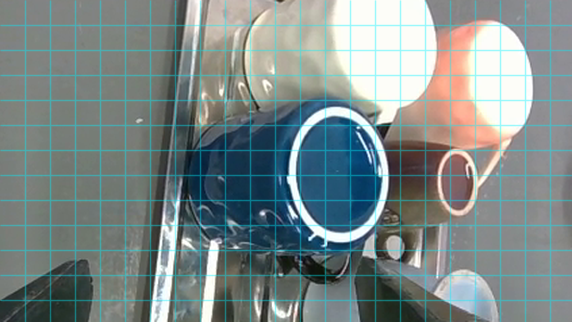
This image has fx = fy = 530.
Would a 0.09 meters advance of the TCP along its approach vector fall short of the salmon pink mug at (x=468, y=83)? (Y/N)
Y
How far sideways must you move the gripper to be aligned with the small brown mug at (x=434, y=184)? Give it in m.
0.125 meters to the right
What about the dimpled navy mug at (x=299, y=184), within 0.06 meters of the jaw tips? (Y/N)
N
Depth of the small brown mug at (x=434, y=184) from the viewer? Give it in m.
around 0.310 meters
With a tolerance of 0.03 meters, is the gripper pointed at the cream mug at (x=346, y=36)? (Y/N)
N
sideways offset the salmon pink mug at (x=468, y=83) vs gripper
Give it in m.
0.155 meters to the right
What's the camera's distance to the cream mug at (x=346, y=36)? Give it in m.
around 0.280 meters
